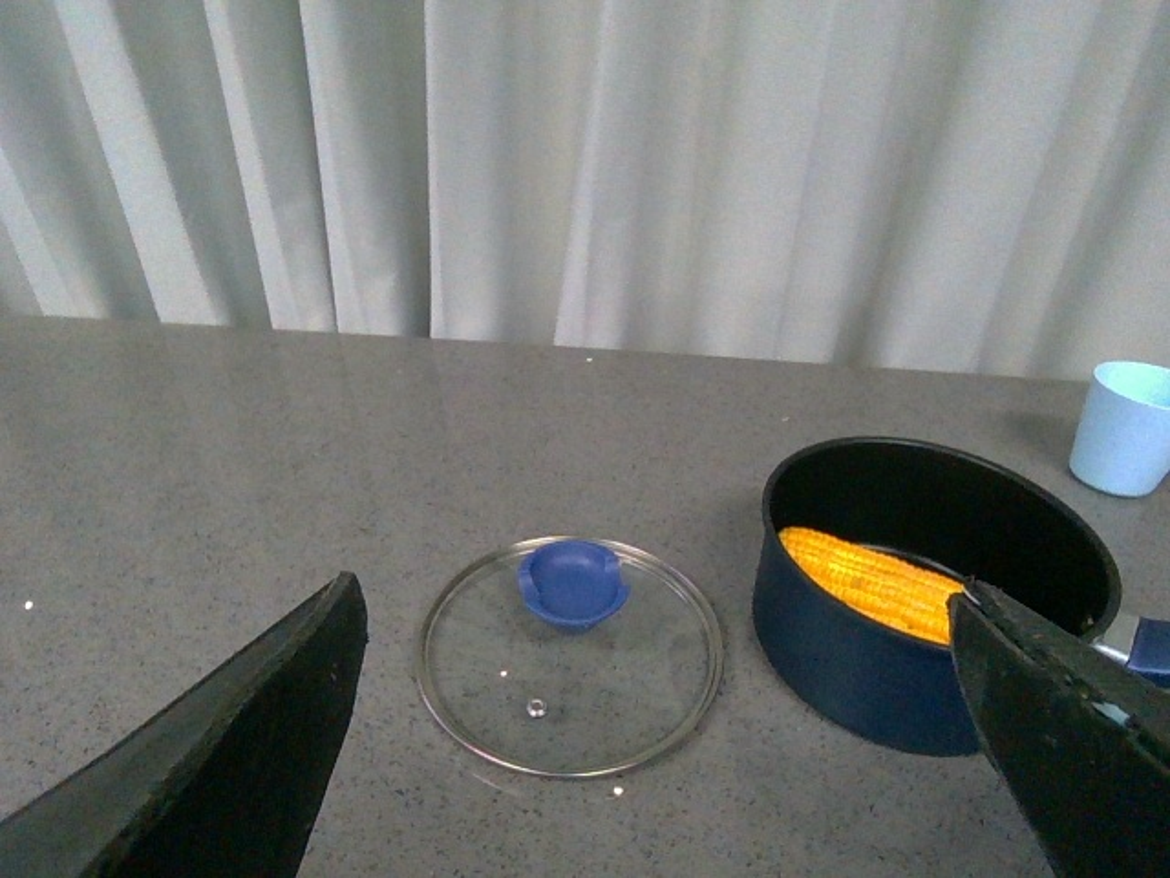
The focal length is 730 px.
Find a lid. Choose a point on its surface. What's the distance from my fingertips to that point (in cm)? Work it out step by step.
Where the fingertips would meet: pixel (647, 604), depth ≈ 10.2 cm
Lid: pixel (551, 699), depth ≈ 37.9 cm
Forward = object depth - fingertip depth = 37.9 - 10.2 = 27.7 cm
Right of the fingertips ≈ -2.5 cm
Down from the fingertips ≈ 10.8 cm
Straight-line distance = √(forward² + right² + down²) = √(27.7² + (-2.5)² + 10.8²) = 29.8 cm
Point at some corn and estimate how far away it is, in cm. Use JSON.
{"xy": [887, 589], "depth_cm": 38.6}
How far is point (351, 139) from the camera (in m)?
0.638
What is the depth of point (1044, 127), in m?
0.585
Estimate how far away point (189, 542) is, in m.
0.485
